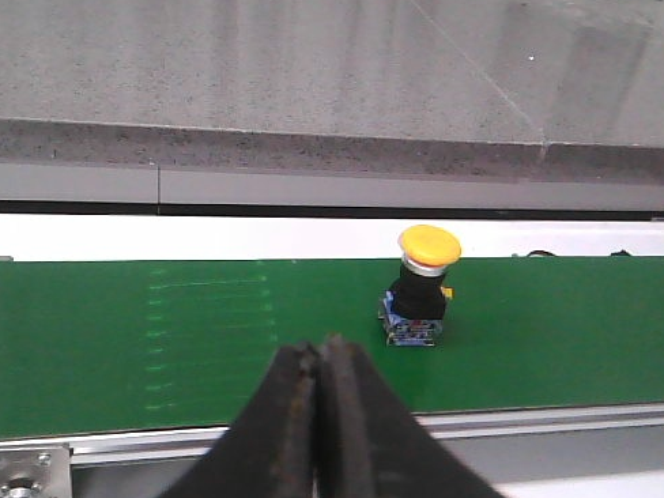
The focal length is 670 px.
**Question:** Order the spot at pixel x=370, y=181 and the spot at pixel x=219, y=338 by distance to the camera: which is closest?
**Answer:** spot at pixel x=219, y=338

**Question:** How far is the spot at pixel x=508, y=388 away from the spot at pixel x=196, y=453 in centimeters? Round it. Digits only.
**Answer:** 19

**Question:** What is the direct line distance between the spot at pixel x=61, y=358 and the spot at pixel x=41, y=125 in centimeters? Round it. Digits only.
**Answer:** 26

**Question:** Tell me how far into the scene the spot at pixel x=196, y=453 sits, measured from the camera. Report lengths in centimeters. Round it. Digits only.
**Answer:** 37

**Question:** How far does the spot at pixel x=41, y=125 lie from the point of view of this shot in centimeters? Round it. Digits only.
**Answer:** 56

